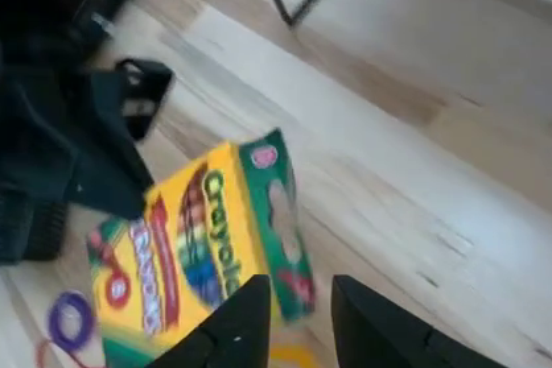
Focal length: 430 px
The distance from the camera to the box located at (196,248) comes out to 15.9 centimetres.
Laterally, the box located at (196,248) lies away from the gripper tips by 3.5 centimetres to the left.
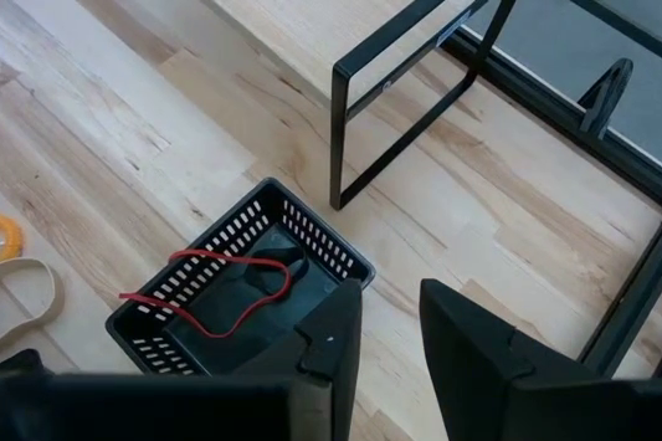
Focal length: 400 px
The distance from the camera to the smaller tray located at (242,292) comes out to 33.0 centimetres.
Laterally, the smaller tray located at (242,292) lies away from the gripper tips by 10.2 centimetres to the left.
